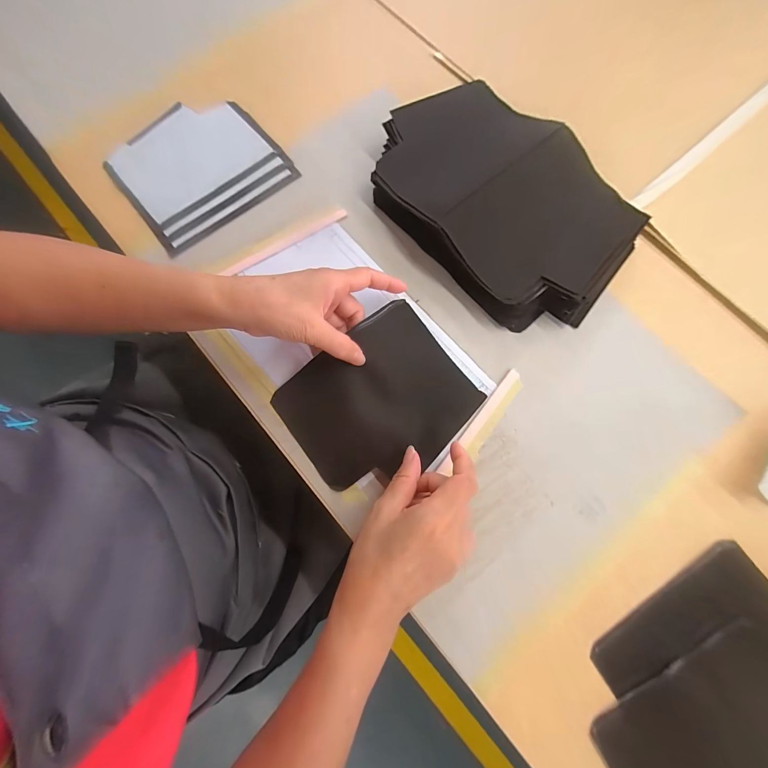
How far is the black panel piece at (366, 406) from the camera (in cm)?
32.8
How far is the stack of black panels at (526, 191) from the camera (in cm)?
35.0
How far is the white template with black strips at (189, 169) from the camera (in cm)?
39.1
